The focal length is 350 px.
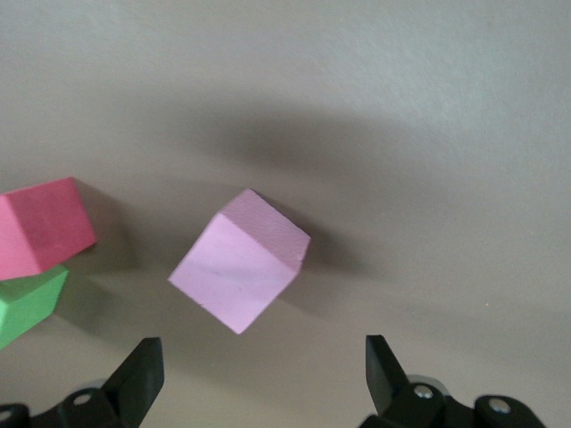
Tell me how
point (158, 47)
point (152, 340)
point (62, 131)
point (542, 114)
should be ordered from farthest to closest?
point (62, 131), point (158, 47), point (542, 114), point (152, 340)

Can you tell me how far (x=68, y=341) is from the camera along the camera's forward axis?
0.337m

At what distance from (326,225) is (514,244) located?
129 millimetres

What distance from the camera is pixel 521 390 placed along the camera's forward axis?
0.266 meters

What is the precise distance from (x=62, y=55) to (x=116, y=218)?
127mm

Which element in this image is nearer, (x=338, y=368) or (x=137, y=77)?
(x=137, y=77)

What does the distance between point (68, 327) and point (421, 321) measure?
0.324 metres

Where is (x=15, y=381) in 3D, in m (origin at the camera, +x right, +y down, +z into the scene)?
(-0.291, 0.178, 0.367)

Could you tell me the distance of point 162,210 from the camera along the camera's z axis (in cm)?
27.5

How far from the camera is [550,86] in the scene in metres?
0.204

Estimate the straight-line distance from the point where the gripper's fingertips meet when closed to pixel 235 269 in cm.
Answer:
6.1

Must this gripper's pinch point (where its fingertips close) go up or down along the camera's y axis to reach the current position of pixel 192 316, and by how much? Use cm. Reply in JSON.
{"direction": "down", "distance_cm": 2.8}

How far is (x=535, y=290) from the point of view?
0.791 feet

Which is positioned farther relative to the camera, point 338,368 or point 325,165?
point 338,368

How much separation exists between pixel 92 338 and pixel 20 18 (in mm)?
274

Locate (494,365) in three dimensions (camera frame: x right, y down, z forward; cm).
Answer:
(16.0, 11.6, 26.4)

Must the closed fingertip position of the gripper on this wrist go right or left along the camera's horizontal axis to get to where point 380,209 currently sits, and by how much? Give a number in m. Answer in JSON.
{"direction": "right", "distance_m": 0.076}

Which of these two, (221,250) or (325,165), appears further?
(325,165)

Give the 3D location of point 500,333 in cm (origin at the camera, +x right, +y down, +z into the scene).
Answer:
(15.9, 8.8, 25.5)

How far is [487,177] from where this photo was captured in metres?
0.225

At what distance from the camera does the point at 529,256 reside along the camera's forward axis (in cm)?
23.5

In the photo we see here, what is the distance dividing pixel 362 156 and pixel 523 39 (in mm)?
112

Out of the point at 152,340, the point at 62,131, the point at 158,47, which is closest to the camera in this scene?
the point at 152,340

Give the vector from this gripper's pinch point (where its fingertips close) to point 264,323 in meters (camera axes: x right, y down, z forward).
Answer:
(-0.009, 0.031, 0.126)

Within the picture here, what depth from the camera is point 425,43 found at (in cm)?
20.9

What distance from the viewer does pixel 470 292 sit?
25.0 cm

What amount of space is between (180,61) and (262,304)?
174mm
